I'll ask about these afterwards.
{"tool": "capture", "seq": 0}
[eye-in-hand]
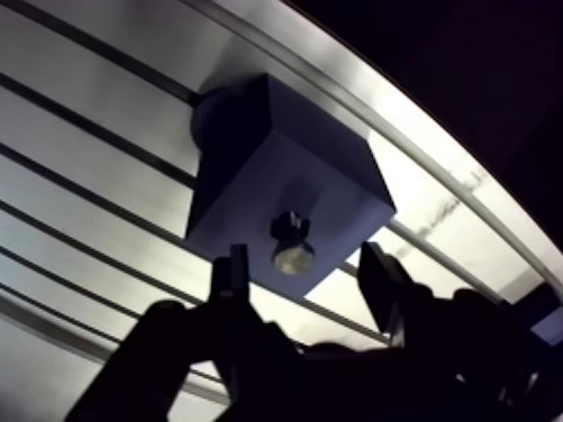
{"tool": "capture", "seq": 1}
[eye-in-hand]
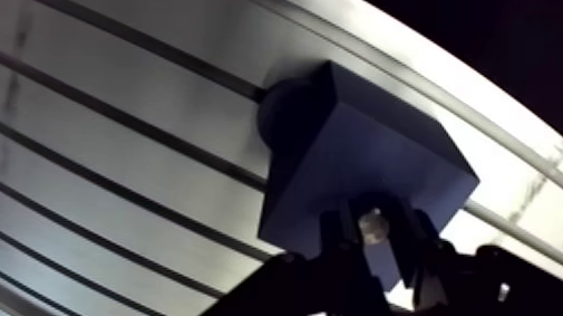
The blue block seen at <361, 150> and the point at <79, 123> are 18.1 cm apart.
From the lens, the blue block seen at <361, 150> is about 17.0 cm away.
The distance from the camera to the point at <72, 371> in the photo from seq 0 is 39.4 cm.
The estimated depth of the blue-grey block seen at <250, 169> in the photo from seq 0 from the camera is 18.3 cm.
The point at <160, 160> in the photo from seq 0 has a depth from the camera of 26.3 cm.
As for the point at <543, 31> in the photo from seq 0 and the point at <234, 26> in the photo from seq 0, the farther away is the point at <543, 31> in the photo from seq 0.
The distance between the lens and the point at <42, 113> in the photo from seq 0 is 23.1 cm.
